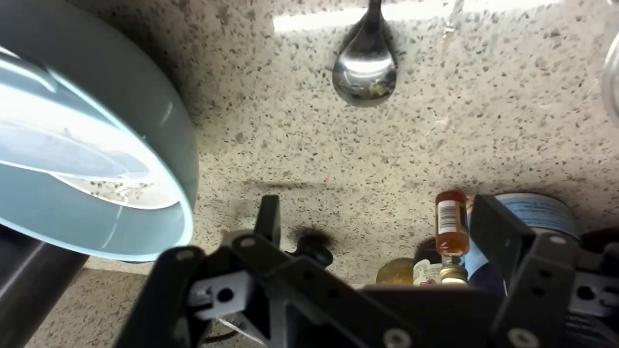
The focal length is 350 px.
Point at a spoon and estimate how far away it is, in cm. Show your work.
Position in the image: (364, 69)
Opposite edges: (336, 60), (388, 49)
Apparent span = √((388 − 336)² + (60 − 49)²) = 53 px
Actual span ≈ 3.1 cm
Distance from the camera = focal length × actual span / apparent span = 350 × 3.1 / 53 = 20.5 cm
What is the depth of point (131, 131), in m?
0.17
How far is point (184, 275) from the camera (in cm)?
9.8
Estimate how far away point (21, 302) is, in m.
0.34
